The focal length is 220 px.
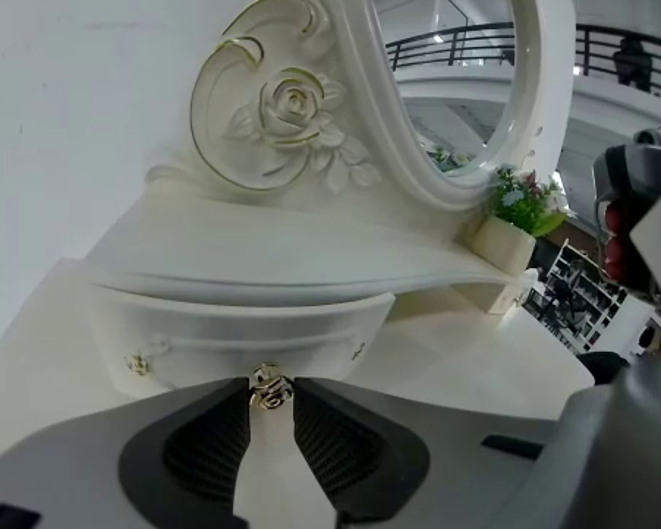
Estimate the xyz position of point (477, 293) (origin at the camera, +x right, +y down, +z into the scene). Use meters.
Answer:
(0.297, 0.056, 0.425)

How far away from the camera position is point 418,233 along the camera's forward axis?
0.351 meters

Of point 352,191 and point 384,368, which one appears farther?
point 352,191

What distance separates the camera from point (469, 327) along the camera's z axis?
35.2 cm

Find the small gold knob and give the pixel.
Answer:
[268,389]

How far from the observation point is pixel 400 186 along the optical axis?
0.279 meters

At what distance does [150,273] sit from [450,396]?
11.46 inches

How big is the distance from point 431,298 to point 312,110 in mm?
343

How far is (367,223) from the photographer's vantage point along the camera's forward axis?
292 mm

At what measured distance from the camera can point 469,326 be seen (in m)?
0.356

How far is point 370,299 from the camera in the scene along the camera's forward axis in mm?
144

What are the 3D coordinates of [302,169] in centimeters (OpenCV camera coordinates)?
(-2.5, -9.4, 20.6)

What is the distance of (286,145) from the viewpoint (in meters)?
0.181

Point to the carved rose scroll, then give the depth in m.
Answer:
(280, 116), 0.159 m

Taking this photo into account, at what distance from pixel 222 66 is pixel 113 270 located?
6.78 inches

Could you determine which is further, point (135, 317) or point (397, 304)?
point (397, 304)

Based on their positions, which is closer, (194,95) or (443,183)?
(194,95)

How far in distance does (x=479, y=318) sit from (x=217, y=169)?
0.478 meters

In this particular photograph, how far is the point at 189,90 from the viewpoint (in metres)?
0.125
